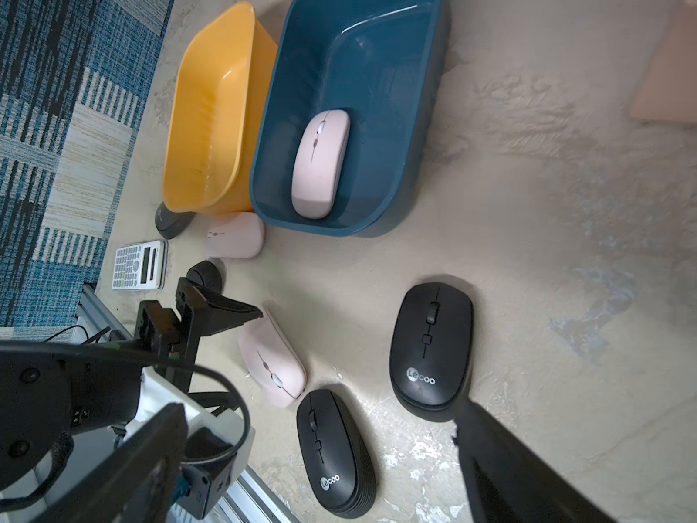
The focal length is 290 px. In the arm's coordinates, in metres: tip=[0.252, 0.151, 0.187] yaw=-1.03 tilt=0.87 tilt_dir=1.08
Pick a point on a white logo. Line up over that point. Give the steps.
White logo: pixel (413, 375)
Spot straight below the gripper: (425, 380)
Offset right in the picture ≈ -0.008 m
Offset up in the picture ≈ 0.002 m
Picture right, in the arm's axes = (cos(yaw), sin(yaw)) = (cos(-1.03), sin(-1.03)) = (0.515, -0.857)
Picture up, in the arm's axes = (-sin(yaw), cos(yaw)) = (0.857, 0.515)
Move = offset right × picture right + offset up × picture up = -0.008 × (0.515, -0.857) + 0.002 × (0.857, 0.515) = (-0.002, 0.008) m
Goal = tip + move = (0.252, 0.151) + (-0.002, 0.008) = (0.250, 0.159) m
Length of the move = √((-0.002)² + 0.008²) = 0.008 m
Lined up to begin with (within 0.02 m)? 0.008 < 0.02, so yes
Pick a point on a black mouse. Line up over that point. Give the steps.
Black mouse: pixel (334, 453)
Spot straight below the gripper: (425, 380)
Offset right in the picture ≈ -0.082 m
Offset up in the picture ≈ -0.061 m
Picture right, in the arm's axes = (cos(yaw), sin(yaw)) = (cos(-1.03), sin(-1.03)) = (0.515, -0.857)
Picture up, in the arm's axes = (-sin(yaw), cos(yaw)) = (0.857, 0.515)
Move = offset right × picture right + offset up × picture up = -0.082 × (0.515, -0.857) + (-0.061) × (0.857, 0.515) = (-0.095, 0.039) m
Goal = tip + move = (0.252, 0.151) + (-0.095, 0.039) = (0.157, 0.190) m
Length of the move = √((-0.095)² + 0.039²) = 0.103 m
Lined up to begin with (within 0.02 m)? 0.103 ≥ 0.02, so no
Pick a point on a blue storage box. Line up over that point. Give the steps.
Blue storage box: pixel (360, 53)
Spot straight below the gripper: (425, 380)
Offset right in the picture ≈ -0.047 m
Offset up in the picture ≈ 0.315 m
Picture right, in the arm's axes = (cos(yaw), sin(yaw)) = (cos(-1.03), sin(-1.03)) = (0.515, -0.857)
Picture up, in the arm's axes = (-sin(yaw), cos(yaw)) = (0.857, 0.515)
Move = offset right × picture right + offset up × picture up = -0.047 × (0.515, -0.857) + 0.315 × (0.857, 0.515) = (0.246, 0.203) m
Goal = tip + move = (0.252, 0.151) + (0.246, 0.203) = (0.498, 0.354) m
Length of the move = √(0.246² + 0.203²) = 0.319 m
Lined up to begin with (within 0.02 m)? 0.319 ≥ 0.02, so no
